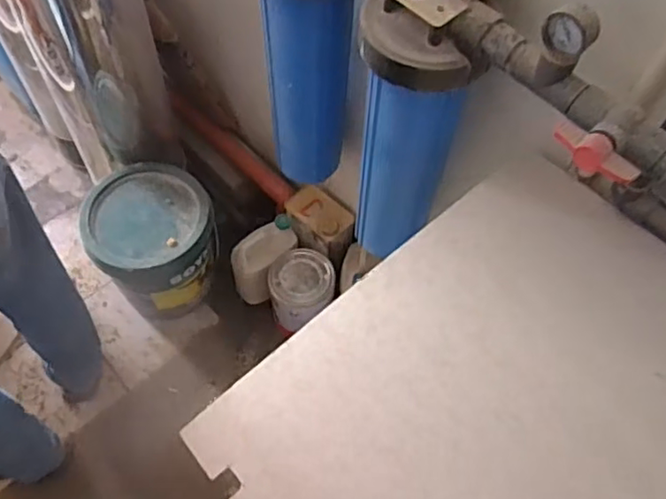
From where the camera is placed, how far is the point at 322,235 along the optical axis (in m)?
1.541

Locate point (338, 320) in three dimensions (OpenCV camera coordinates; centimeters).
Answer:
(0.5, 9.7, 80.1)

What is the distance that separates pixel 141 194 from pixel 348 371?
888 mm

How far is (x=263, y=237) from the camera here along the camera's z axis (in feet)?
5.169

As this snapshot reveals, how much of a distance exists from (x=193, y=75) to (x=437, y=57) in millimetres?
1110

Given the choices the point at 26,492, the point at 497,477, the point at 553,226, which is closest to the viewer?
the point at 497,477

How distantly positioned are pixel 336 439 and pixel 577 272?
1.264ft

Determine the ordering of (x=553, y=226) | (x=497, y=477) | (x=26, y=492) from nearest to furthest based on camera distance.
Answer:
(x=497, y=477), (x=553, y=226), (x=26, y=492)

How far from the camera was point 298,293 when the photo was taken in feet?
4.968

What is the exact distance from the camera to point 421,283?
820 mm

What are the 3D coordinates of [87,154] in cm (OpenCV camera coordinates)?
(-66.5, -25.2, 159.4)

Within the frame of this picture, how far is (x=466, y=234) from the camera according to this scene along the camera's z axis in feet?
2.785

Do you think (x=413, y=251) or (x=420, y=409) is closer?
(x=420, y=409)

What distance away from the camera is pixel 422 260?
2.741ft

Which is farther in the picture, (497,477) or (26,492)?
(26,492)

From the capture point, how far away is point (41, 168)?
1.907m

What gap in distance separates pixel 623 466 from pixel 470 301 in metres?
0.258

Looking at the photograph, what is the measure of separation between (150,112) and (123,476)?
89.9cm

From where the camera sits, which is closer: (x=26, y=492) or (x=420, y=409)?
(x=420, y=409)

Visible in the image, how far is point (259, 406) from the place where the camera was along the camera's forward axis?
2.514ft

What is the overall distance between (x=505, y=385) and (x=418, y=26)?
1.490 feet

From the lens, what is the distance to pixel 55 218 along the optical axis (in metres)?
1.857

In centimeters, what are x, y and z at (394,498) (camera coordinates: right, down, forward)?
(7.1, 29.7, 70.7)
